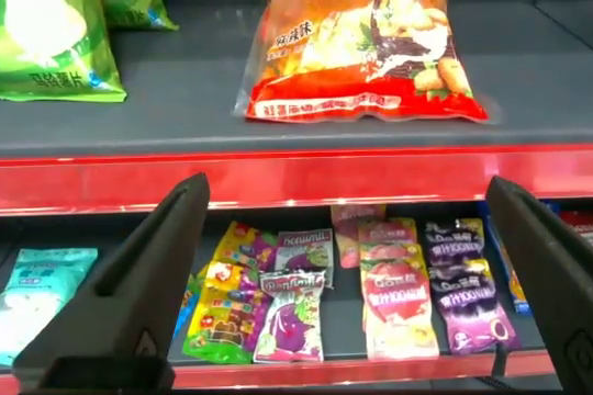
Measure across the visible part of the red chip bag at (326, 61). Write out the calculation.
Actual size ≈ 15.4 cm
Opposite edges: (249, 61), (459, 61)
Apparent size = 459 - 249 = 210 px
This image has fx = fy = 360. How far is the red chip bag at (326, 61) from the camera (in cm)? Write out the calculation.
Depth = focal length * actual size / apparent size = 360 * 15.4 / 210 = 26.4 cm
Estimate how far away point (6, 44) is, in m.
0.27
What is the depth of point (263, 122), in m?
0.26
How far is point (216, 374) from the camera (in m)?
0.54
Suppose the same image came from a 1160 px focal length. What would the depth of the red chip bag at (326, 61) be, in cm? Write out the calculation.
Depth = focal length * actual size / apparent size = 1160 * 15.4 / 210 = 85.1 cm
